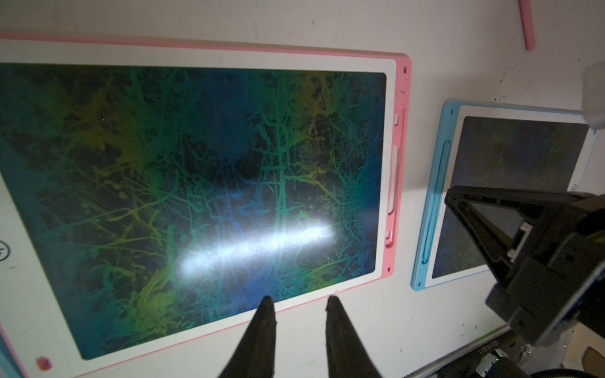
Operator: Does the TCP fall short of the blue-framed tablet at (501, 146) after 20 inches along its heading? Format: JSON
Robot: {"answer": false}
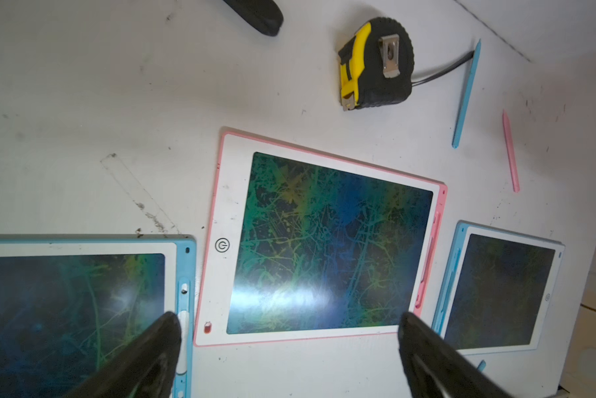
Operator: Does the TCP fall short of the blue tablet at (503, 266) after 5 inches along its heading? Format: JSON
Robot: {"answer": true}
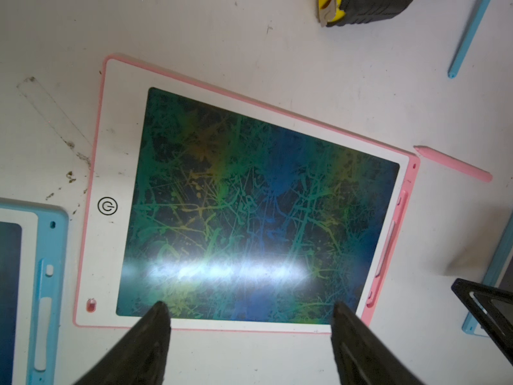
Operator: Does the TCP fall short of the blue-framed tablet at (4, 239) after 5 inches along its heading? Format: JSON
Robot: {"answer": false}
